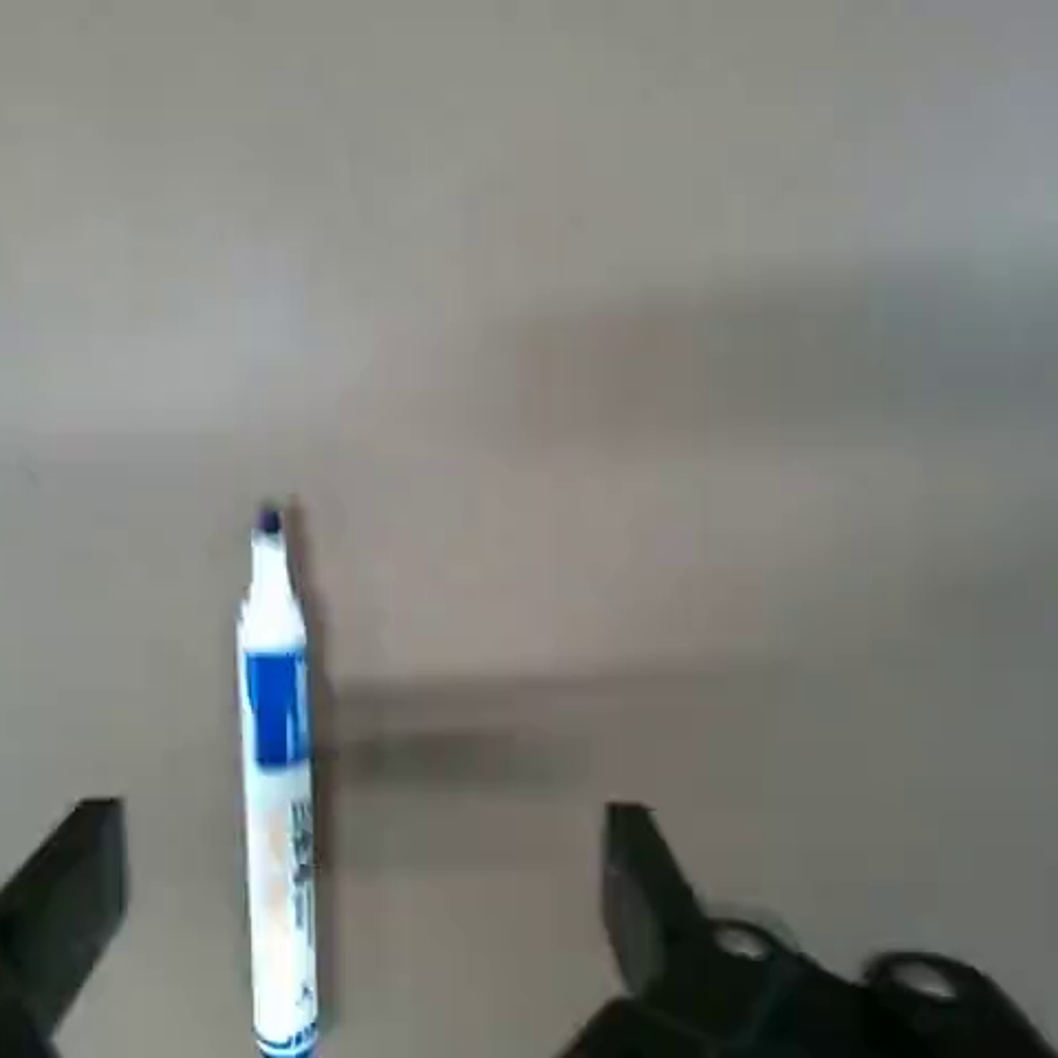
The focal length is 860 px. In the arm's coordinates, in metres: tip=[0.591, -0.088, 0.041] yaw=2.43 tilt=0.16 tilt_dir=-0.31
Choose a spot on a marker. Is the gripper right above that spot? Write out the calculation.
Marker: at (274, 726)
Going straight down, the gripper lands at: (406, 728)
Offset right in the image ≈ -0.027 m
Offset up in the image ≈ 0.005 m
Image right, in the arm's axes = (cos(yaw), sin(yaw)) = (cos(2.43), sin(2.43)) = (-0.757, 0.653)
Image up, in the arm's axes = (-sin(yaw), cos(yaw)) = (-0.653, -0.757)
Move = offset right × image right + offset up × image up = -0.027 × (-0.757, 0.653) + 0.005 × (-0.653, -0.757) = (0.017, -0.021) m
Target = tip + move = (0.591, -0.088) + (0.017, -0.021) = (0.608, -0.109) m
Length of the move = √(0.017² + (-0.021)²) = 0.027 m
Lined up (within 0.02 m)? 0.027 ≥ 0.02, so no
